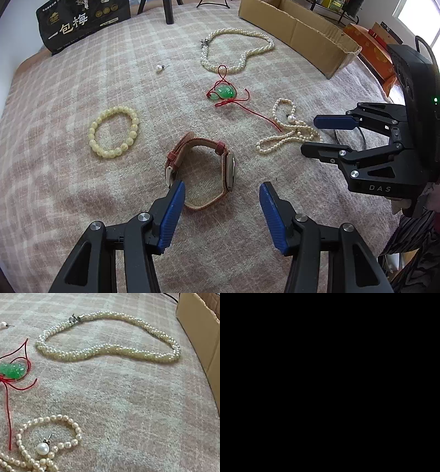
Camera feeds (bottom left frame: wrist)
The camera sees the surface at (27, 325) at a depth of 227 mm.
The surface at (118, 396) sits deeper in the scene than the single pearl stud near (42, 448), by 45 mm.
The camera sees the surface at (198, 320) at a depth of 226 mm.
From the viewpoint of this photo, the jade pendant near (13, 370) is 166 mm away.
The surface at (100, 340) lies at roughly 221 mm from the camera.
